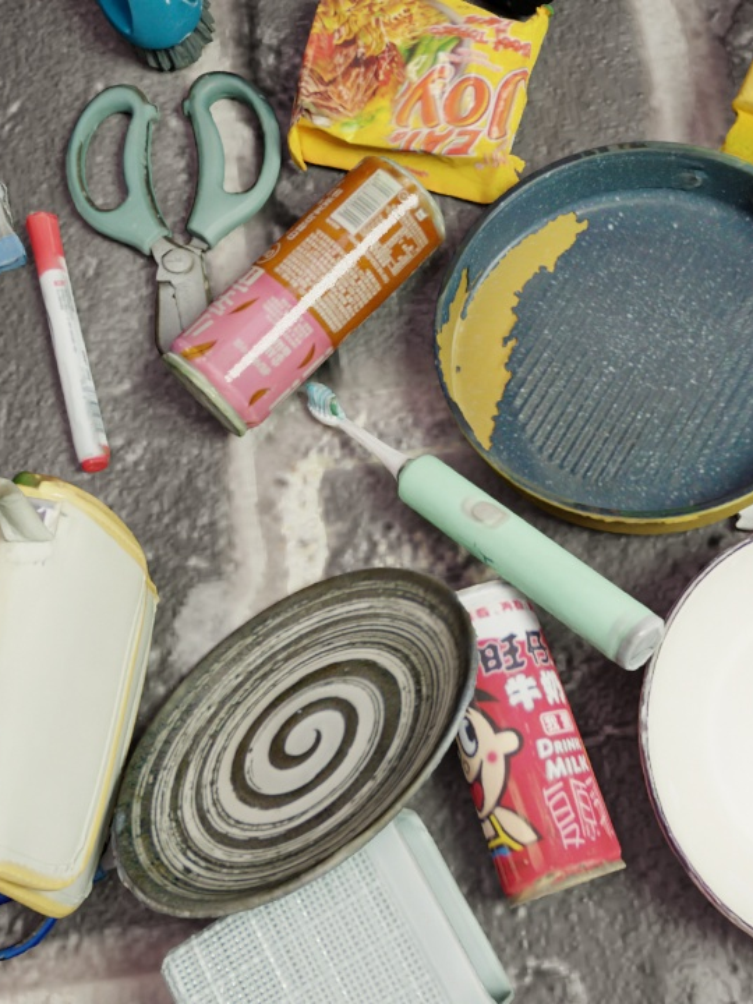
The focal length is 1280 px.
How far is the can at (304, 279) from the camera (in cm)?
62.8
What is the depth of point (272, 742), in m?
0.53
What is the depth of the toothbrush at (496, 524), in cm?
57.9
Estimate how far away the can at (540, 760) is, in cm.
56.1
